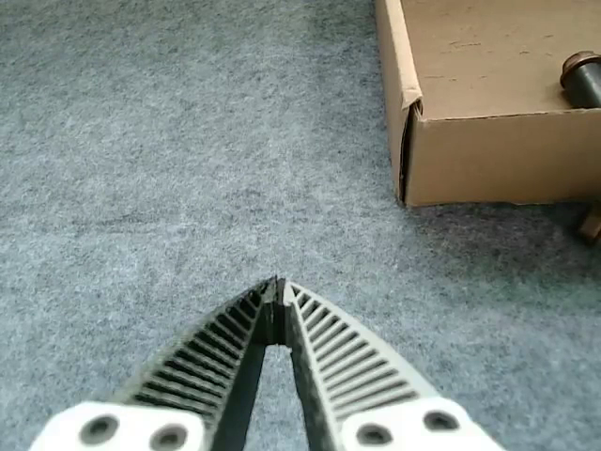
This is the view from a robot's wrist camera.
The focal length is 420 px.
- what depth is the surface at (530, 59) at
A) 228 mm B) 59 mm C) 30 mm D) 116 mm
- A) 228 mm
- Measure the surface at (178, 106) to the surface at (354, 330), straight line.
A) 203 mm B) 95 mm
- A) 203 mm
- Compare the surface at (354, 330) with the surface at (591, 102): which one is closer to the camera?
A) the surface at (354, 330) B) the surface at (591, 102)
- A) the surface at (354, 330)
- The surface at (351, 209) or the surface at (178, 106): which one is nearer the camera?
A) the surface at (178, 106) B) the surface at (351, 209)
- B) the surface at (351, 209)
- camera to the surface at (330, 168) distance pls
A) 216 mm B) 111 mm C) 421 mm D) 821 mm
- A) 216 mm
